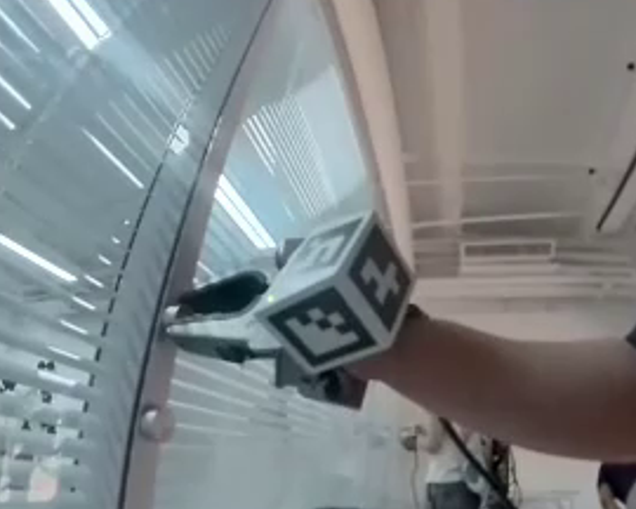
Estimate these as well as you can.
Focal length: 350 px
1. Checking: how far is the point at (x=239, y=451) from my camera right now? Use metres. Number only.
0.435
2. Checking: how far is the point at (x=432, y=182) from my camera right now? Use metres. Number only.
3.765
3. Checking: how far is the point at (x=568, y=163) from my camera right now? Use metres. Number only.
3.175
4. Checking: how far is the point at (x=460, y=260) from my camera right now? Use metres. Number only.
3.710
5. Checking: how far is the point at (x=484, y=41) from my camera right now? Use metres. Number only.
2.474
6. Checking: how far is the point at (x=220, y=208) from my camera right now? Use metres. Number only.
0.483
